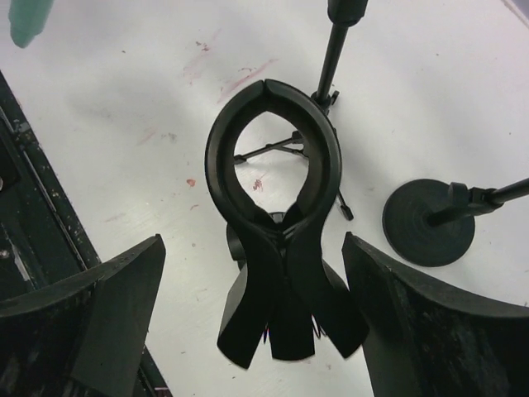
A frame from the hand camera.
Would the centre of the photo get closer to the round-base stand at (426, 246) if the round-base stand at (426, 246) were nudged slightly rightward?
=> no
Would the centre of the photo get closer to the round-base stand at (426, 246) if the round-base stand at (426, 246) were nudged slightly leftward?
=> yes
